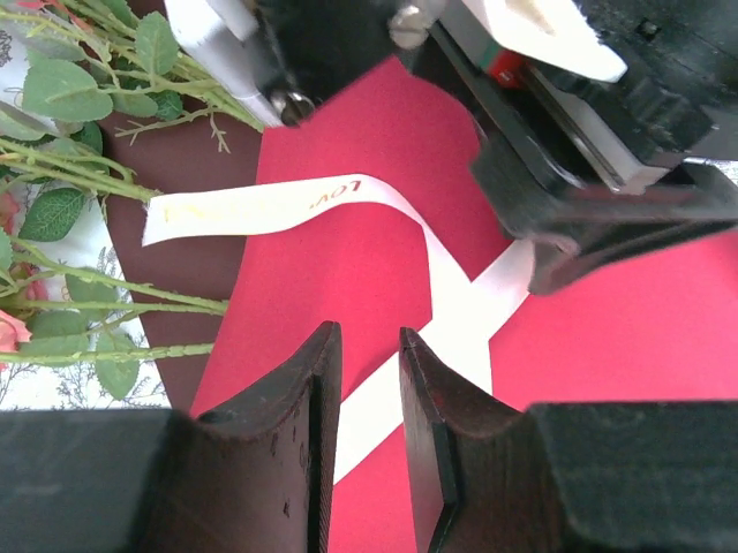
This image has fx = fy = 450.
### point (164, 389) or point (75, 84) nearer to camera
Point (75, 84)

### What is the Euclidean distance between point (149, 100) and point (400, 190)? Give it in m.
Approx. 0.140 metres

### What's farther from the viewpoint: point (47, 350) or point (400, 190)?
Point (47, 350)

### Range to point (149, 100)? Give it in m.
Approx. 0.231 metres

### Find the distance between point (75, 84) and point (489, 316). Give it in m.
Approx. 0.240 metres

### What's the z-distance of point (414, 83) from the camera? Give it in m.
Approx. 0.203 metres

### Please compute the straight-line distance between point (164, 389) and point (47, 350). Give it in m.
Approx. 0.078 metres

